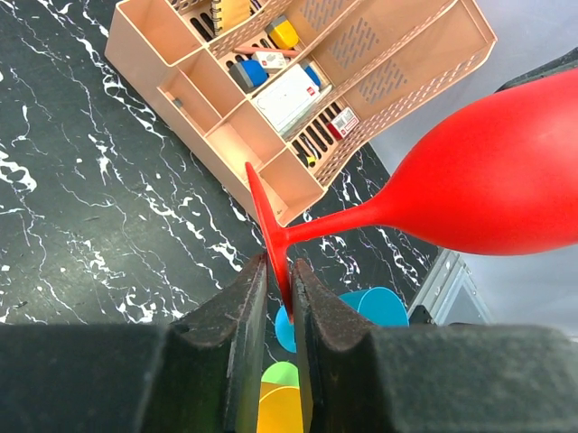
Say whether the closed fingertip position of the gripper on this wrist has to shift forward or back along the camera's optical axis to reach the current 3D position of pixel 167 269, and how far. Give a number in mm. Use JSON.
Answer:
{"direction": "forward", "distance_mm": 285}

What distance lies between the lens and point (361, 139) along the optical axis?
1.866 ft

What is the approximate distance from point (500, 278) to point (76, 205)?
823 millimetres

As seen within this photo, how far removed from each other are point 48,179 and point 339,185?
0.440 meters

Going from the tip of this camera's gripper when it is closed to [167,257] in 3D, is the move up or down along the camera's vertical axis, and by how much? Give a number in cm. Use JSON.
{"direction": "down", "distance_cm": 2.9}

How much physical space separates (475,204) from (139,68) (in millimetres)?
421

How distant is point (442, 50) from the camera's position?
1.725ft

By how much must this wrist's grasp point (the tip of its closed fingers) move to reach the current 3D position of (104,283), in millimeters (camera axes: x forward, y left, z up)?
(242, 196, -53)

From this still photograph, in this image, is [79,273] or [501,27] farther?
[501,27]

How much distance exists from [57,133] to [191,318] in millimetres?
412

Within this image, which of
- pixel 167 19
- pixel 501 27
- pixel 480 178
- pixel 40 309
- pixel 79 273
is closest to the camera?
pixel 480 178

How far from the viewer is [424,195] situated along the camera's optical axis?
0.493 feet

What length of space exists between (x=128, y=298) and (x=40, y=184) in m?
0.156

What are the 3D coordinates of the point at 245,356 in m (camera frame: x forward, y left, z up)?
(0.075, 0.008, -0.029)

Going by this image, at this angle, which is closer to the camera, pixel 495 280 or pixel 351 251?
pixel 351 251

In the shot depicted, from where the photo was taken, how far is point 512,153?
0.445ft

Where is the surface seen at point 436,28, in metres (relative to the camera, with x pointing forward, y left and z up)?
(0.510, -0.225, 0.278)

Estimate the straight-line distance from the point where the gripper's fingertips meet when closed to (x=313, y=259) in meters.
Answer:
0.424

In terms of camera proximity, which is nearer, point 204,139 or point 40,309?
point 40,309

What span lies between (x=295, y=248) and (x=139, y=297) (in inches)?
9.42

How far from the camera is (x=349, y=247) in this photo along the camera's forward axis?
0.620 meters

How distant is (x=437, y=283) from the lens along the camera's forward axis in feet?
2.423

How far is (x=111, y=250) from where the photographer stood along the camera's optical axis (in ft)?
1.323

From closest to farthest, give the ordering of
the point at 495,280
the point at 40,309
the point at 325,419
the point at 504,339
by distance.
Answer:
the point at 504,339 < the point at 325,419 < the point at 40,309 < the point at 495,280

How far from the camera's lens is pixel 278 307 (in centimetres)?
51.0

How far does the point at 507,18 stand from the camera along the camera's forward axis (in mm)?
526

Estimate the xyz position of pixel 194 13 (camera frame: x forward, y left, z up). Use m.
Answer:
(0.537, 0.134, 0.314)
